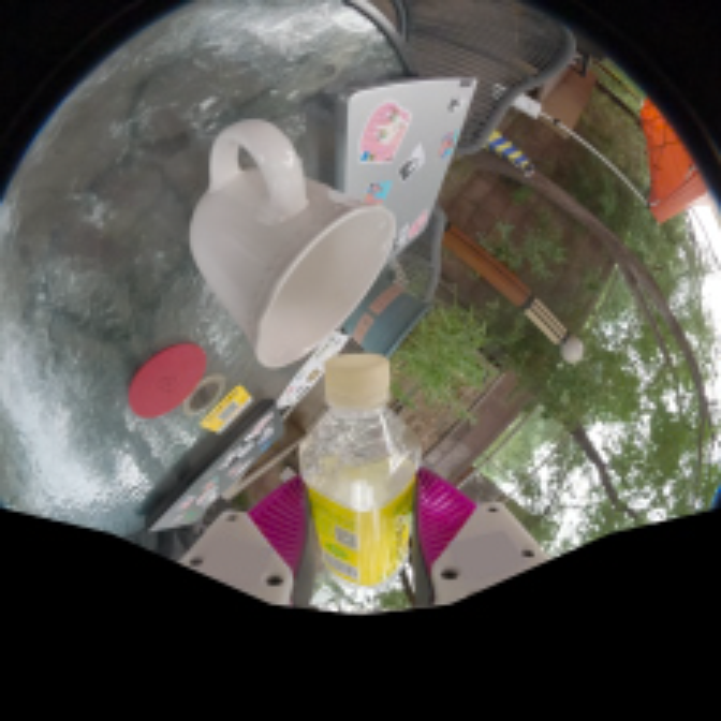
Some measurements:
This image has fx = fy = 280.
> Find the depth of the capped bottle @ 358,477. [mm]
approx. 100 millimetres
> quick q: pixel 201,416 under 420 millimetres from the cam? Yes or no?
yes
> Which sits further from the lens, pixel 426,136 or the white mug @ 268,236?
pixel 426,136
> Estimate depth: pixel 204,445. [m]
approx. 0.375 metres
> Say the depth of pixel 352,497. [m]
approx. 0.099 metres
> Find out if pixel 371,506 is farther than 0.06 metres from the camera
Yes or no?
yes
